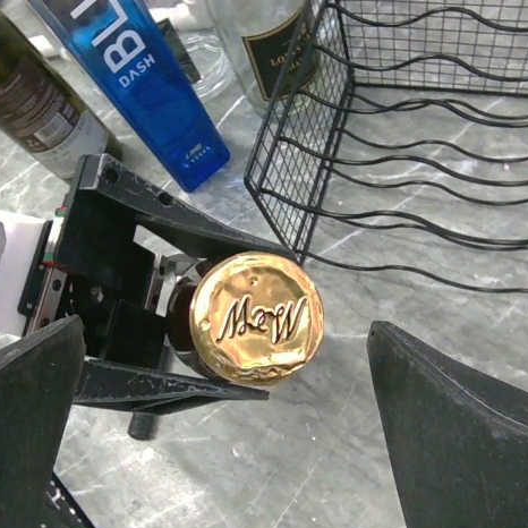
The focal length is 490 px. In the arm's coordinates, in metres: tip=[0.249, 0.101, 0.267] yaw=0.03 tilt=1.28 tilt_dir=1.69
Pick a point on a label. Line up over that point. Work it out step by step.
Label: at (267, 45)
Where the gripper would land: (337, 417)
Error right in the image ≈ -0.022 m
Error up in the image ≈ 0.283 m
Image right, in the arm's axes = (cos(yaw), sin(yaw)) = (cos(0.03), sin(0.03)) = (1.000, 0.030)
Image up, in the arm's axes = (-sin(yaw), cos(yaw)) = (-0.030, 1.000)
Move = error right * image right + error up * image up = -0.022 * (1.000, 0.030) + 0.283 * (-0.030, 1.000) = (-0.030, 0.282) m
Goal = tip + move = (0.249, 0.101) + (-0.030, 0.282) = (0.219, 0.383) m
Distance to move = sqrt((-0.030)^2 + 0.282^2) = 0.284 m
Lined up already (within 0.02 m)? 0.284 >= 0.02, so no
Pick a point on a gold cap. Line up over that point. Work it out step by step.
Gold cap: at (255, 306)
Where the gripper would land: (337, 417)
Error right in the image ≈ 0.022 m, after correcting for the viewing angle (in raw pixels, the point is left of the landing spot)
Error up in the image ≈ -0.008 m, after correcting for the viewing angle (in raw pixels, the point is above the landing spot)
Image right, in the arm's axes = (cos(yaw), sin(yaw)) = (cos(0.03), sin(0.03)) = (1.000, 0.030)
Image up, in the arm's axes = (-sin(yaw), cos(yaw)) = (-0.030, 1.000)
Move = error right * image right + error up * image up = 0.022 * (1.000, 0.030) + (-0.008) * (-0.030, 1.000) = (0.022, -0.007) m
Goal = tip + move = (0.249, 0.101) + (0.022, -0.007) = (0.271, 0.094) m
Distance to move = sqrt(0.022^2 + (-0.007)^2) = 0.023 m
Lined up already (within 0.02 m)? 0.023 >= 0.02, so no
